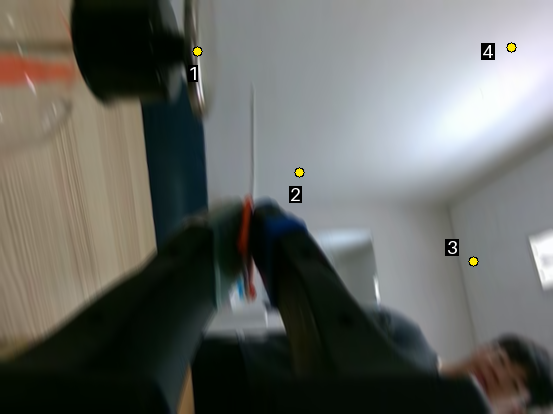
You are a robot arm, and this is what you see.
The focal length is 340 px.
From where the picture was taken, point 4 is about 1.23 meters away.
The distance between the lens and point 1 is 0.10 meters.
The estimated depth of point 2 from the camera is 2.25 meters.
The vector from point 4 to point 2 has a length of 1.31 meters.
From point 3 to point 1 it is 2.87 meters.
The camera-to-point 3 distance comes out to 2.52 meters.
